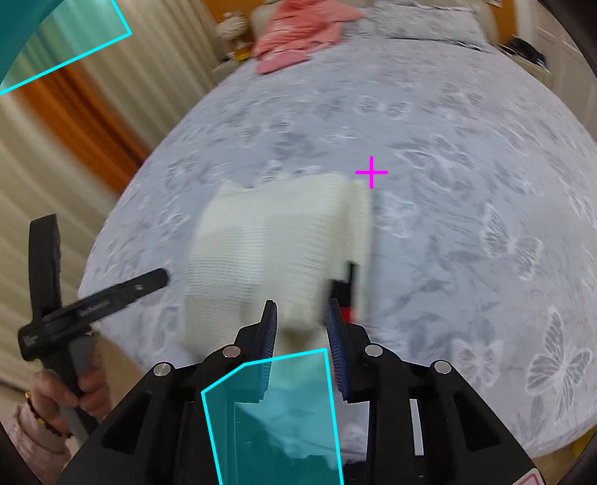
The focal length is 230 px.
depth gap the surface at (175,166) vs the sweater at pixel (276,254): 36.0 centimeters
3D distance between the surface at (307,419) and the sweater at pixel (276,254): 19.6 centimeters
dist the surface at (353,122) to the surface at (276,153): 18.4 centimeters
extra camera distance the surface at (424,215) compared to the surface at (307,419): 7.6 centimeters
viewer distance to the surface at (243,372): 7.4 centimeters
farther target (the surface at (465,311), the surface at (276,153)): the surface at (276,153)
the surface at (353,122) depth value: 44.2 centimeters
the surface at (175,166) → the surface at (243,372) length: 70.8 centimeters
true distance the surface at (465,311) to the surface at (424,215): 14.4 centimeters
